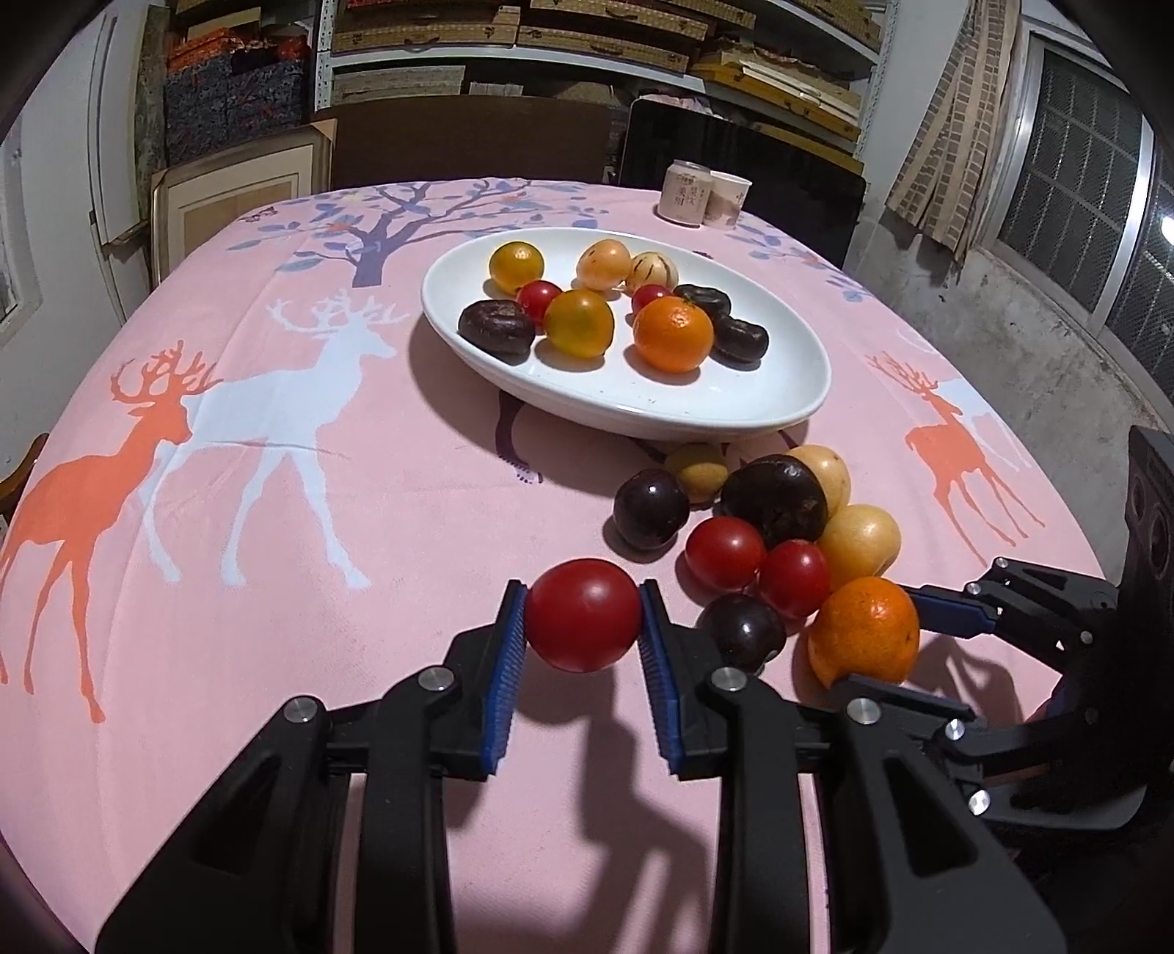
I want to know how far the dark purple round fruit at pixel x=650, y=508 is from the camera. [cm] 16.6 cm
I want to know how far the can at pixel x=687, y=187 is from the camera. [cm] 49.7 cm
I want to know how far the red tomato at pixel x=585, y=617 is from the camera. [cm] 10.4 cm
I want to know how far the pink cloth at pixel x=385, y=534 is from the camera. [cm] 16.1 cm
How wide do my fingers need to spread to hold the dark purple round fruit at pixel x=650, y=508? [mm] 31 mm
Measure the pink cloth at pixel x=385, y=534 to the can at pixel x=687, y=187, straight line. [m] 0.576 m
